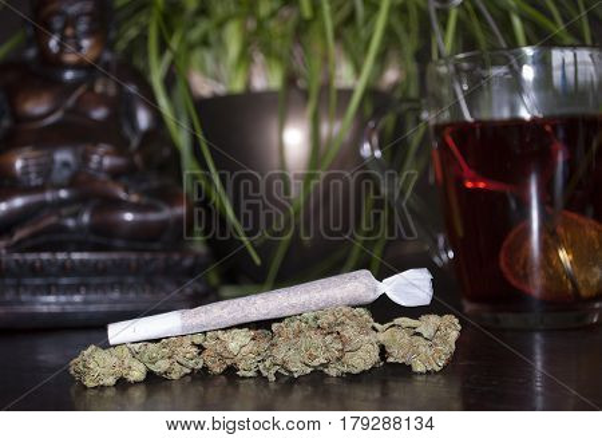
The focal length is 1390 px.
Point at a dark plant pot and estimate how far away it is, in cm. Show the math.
Position in the image: (262, 157)
Edge pixels: (262, 93), (301, 276)
Apparent span = sqrt((301 - 262)**2 + (276 - 93)**2) = 187 px
Actual span ~ 9.5 cm
Distance from the camera = focal length * actual span / apparent span = 1390 * 9.5 / 187 = 70.6 cm
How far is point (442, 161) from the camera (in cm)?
61.3
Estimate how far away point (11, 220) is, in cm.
63.0
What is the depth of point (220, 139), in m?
0.710
